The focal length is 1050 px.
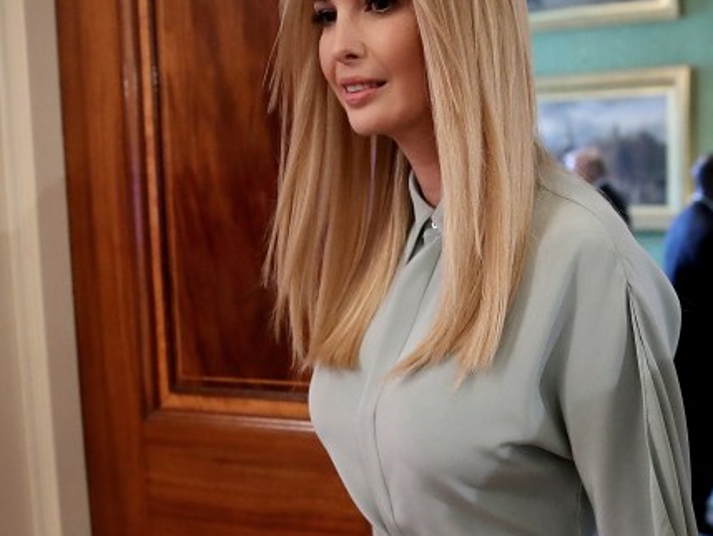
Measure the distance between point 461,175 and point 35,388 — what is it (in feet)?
3.26

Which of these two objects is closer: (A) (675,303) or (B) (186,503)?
(A) (675,303)

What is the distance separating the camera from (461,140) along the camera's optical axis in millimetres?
1021

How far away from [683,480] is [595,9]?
18.5 feet

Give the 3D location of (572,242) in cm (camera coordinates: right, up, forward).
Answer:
(21, 2, 99)

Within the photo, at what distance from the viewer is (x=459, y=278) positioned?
1.01 metres

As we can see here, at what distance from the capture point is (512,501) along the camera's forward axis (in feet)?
3.37

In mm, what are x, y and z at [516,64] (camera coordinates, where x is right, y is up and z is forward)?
(158, 199, 1042)

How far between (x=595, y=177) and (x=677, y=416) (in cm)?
358

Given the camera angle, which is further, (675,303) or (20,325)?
(20,325)

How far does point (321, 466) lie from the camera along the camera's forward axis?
1.58 metres

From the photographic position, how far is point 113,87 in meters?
1.70

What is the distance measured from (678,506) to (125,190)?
3.43ft

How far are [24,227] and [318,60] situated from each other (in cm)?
73

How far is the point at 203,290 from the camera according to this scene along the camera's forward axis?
1.67m

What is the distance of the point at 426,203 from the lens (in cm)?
116

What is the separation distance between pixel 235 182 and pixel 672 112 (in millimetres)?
5130

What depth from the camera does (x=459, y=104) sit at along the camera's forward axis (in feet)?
3.35

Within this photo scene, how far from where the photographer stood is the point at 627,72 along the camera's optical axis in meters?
6.30

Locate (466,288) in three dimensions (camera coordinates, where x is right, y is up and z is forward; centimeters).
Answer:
(11, -2, 101)
